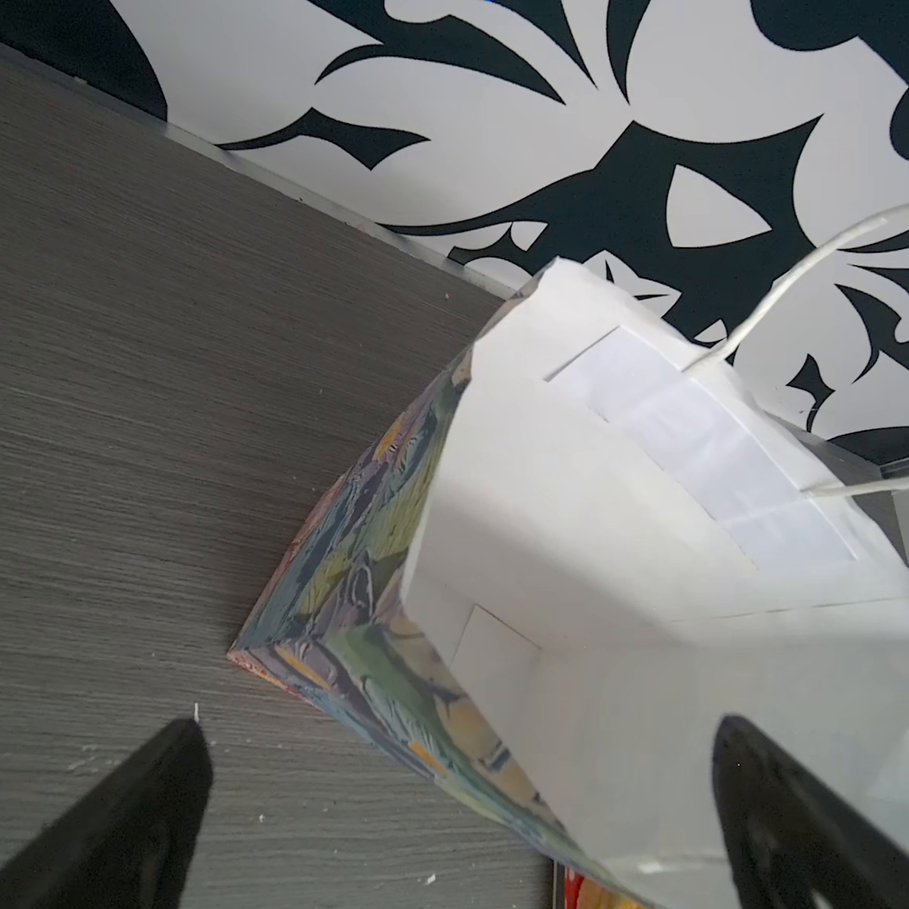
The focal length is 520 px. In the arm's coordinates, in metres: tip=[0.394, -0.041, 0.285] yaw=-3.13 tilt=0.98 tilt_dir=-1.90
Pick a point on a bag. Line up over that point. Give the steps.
Bag: pixel (593, 564)
Where the gripper would land: (239, 725)
Error right in the image ≈ 0.158 m
Error up in the image ≈ 0.077 m
Image right, in the arm's axes = (cos(yaw), sin(yaw)) = (cos(-3.13), sin(-3.13)) = (-1.000, -0.012)
Image up, in the arm's axes = (-sin(yaw), cos(yaw)) = (0.012, -1.000)
Move = error right × image right + error up × image up = 0.158 × (-1.000, -0.012) + 0.077 × (0.012, -1.000) = (-0.157, -0.079) m
New position = tip + move = (0.394, -0.041) + (-0.157, -0.079) = (0.237, -0.120) m
Distance to move = √((-0.157)² + (-0.079)²) = 0.176 m
Lined up before the move (within 0.02 m)? 0.176 ≥ 0.02, so no
